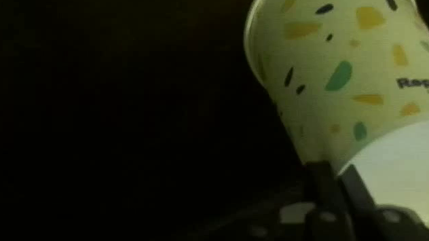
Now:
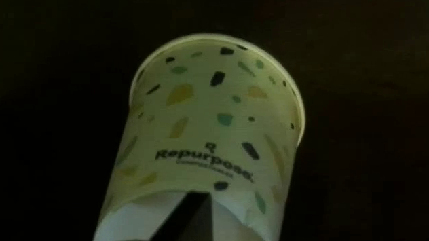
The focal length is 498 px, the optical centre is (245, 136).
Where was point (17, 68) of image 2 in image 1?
out of view
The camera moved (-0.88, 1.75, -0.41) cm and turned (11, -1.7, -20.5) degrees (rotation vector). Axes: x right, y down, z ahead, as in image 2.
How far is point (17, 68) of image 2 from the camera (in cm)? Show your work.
Match in image 1: out of view, so can't triangulate
Depth ≈ 25.7 cm
